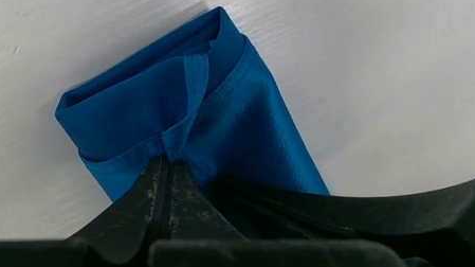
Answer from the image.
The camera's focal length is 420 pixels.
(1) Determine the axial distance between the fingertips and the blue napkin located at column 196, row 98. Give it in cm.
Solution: The along-axis distance from the fingertips to the blue napkin works out to 2.2 cm.
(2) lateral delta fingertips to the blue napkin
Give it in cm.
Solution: The arm's lateral step to align the jaws with the blue napkin is 1.0 cm to the right.
